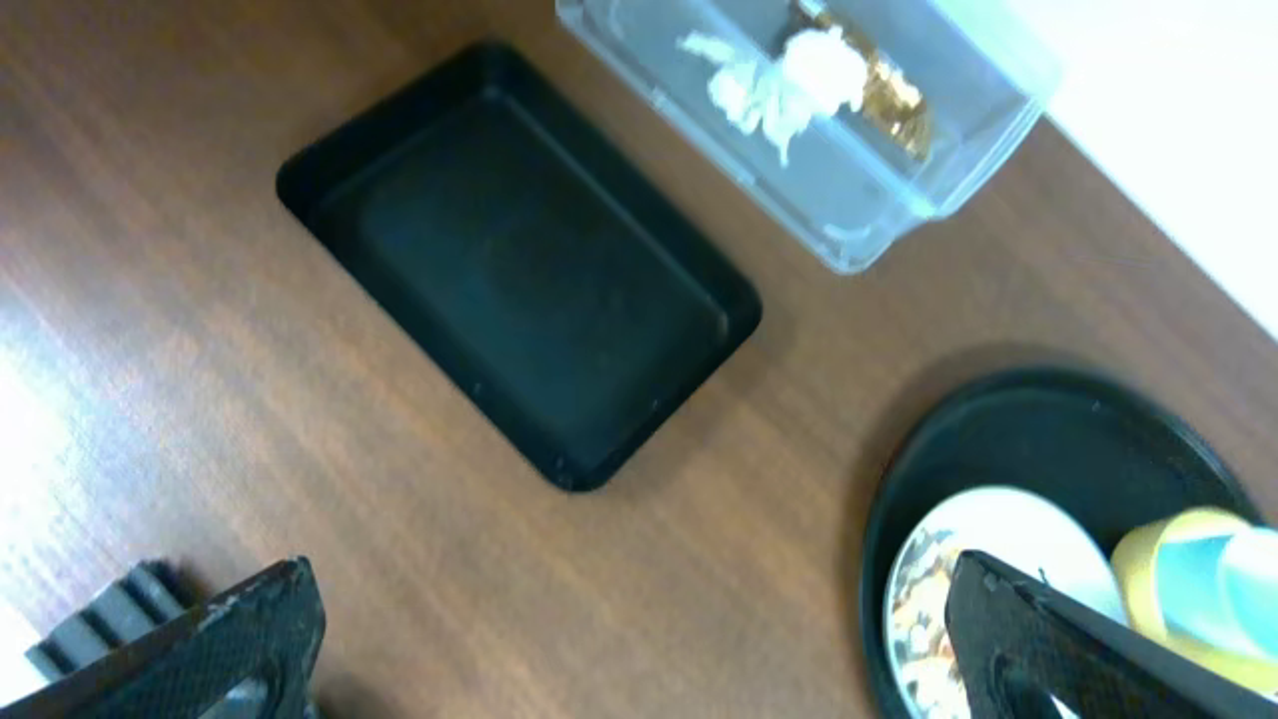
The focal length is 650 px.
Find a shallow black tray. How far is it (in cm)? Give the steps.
Pixel: (570, 300)
Endpoints: (376, 108), (675, 408)
Size in pixels = sqrt((675 - 376)^2 + (408 - 108)^2) = 424 px
Physical size: about 27.3 cm
Depth = focal length * physical size / size in pixels = 650 * 27.3 / 424 = 41.9 cm
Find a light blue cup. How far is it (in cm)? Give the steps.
Pixel: (1219, 570)
Endpoints: (1217, 538), (1217, 646)
Size in pixels = 646 - 538 = 108 px
Physical size: about 6.5 cm
Depth = focal length * physical size / size in pixels = 650 * 6.5 / 108 = 39.1 cm
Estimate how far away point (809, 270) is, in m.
0.488
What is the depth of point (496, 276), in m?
0.431
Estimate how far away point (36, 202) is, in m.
0.381
